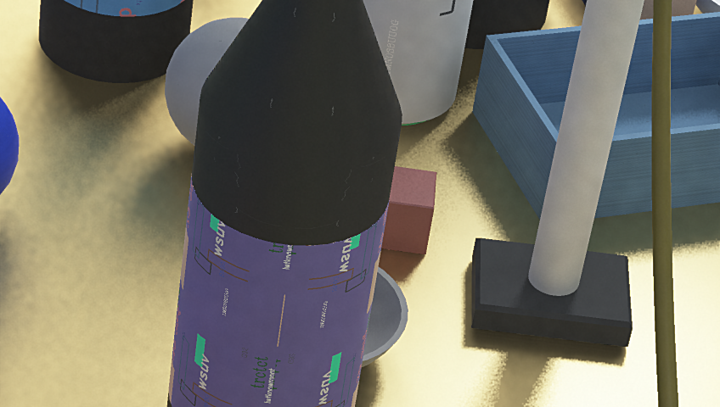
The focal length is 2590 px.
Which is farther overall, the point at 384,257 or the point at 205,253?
the point at 384,257

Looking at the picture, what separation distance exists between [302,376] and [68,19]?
0.331m

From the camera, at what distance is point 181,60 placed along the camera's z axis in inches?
47.73

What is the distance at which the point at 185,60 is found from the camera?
1210 millimetres

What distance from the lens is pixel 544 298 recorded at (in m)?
1.166

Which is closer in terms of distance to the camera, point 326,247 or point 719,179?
point 326,247

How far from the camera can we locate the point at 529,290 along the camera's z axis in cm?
117.0

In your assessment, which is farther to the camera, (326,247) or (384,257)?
(384,257)

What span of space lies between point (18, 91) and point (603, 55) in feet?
1.059

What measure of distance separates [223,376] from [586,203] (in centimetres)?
21.4

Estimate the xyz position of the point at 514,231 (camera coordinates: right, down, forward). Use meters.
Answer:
(0.073, 0.013, 1.227)

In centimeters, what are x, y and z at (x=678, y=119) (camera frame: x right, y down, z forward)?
(16.2, -4.2, 131.2)

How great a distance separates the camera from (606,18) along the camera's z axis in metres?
1.077

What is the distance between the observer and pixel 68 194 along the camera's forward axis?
3.960ft

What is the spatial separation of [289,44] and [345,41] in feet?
0.065

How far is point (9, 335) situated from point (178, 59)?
168 mm

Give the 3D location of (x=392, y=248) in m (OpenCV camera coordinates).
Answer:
(0.015, 0.021, 1.203)

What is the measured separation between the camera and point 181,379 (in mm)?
1026

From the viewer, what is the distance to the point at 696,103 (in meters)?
1.325

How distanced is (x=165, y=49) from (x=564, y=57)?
0.651ft

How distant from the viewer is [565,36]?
128.5 centimetres
